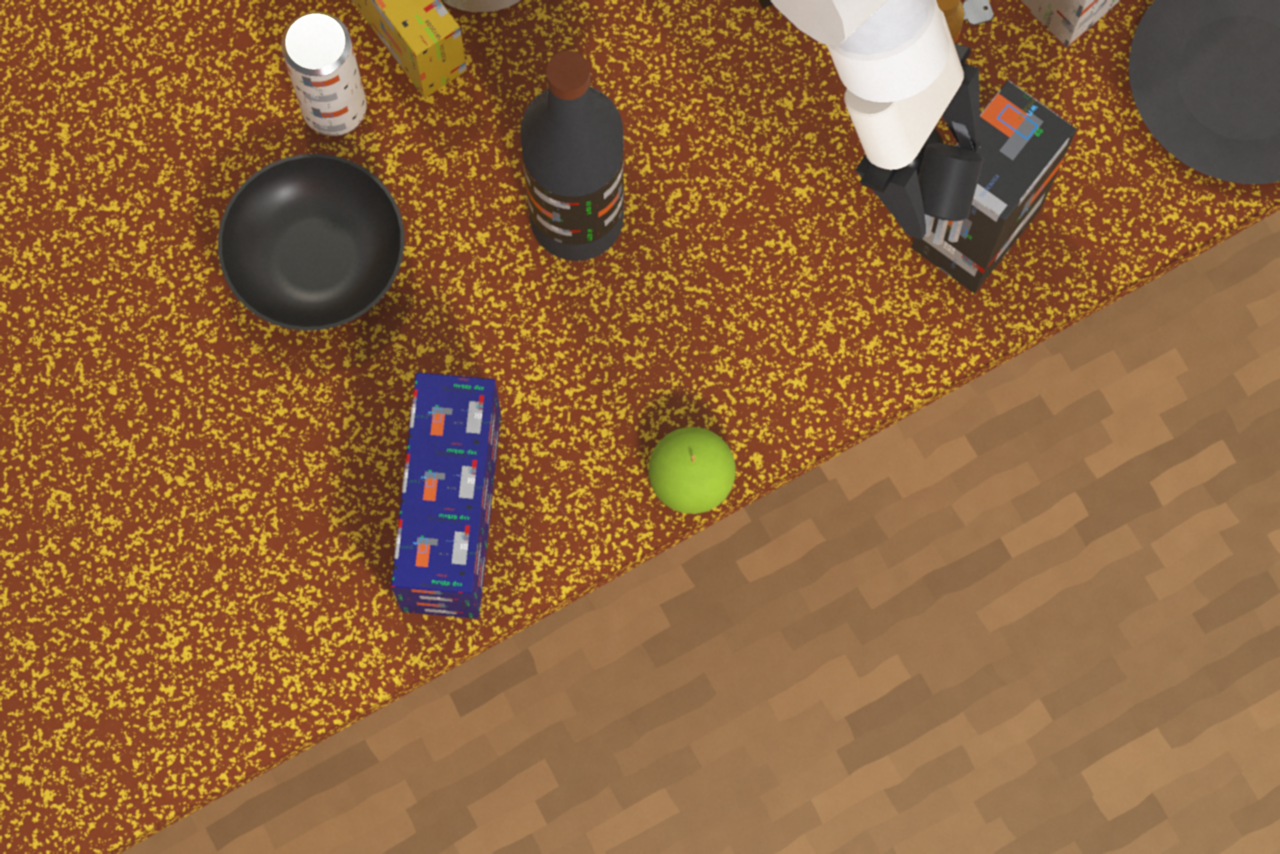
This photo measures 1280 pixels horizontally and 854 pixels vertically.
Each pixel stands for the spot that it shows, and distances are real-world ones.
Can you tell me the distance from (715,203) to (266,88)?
1.243 ft

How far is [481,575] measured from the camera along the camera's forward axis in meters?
2.012

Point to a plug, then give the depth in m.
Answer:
(948, 187), 1.721 m

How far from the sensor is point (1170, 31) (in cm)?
214.7

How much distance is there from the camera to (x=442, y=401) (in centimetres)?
197.1

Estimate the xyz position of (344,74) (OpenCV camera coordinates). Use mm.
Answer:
(-228, -272, 2028)

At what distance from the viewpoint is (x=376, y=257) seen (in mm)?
2096

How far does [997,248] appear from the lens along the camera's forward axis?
2017 mm

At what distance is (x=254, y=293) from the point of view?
6.825 ft

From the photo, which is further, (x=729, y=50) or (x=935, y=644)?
(x=935, y=644)

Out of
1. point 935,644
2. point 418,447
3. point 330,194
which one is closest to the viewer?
point 418,447

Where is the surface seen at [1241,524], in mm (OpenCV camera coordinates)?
(636, 103, 2776)

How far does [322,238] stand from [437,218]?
93 millimetres

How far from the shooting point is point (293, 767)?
2.706 m

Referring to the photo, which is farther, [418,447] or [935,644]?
[935,644]

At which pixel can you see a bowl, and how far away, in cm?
(311, 242), 210.4 cm

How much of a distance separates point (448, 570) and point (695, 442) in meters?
0.217

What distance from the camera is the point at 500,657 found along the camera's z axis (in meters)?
2.736

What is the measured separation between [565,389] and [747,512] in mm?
731
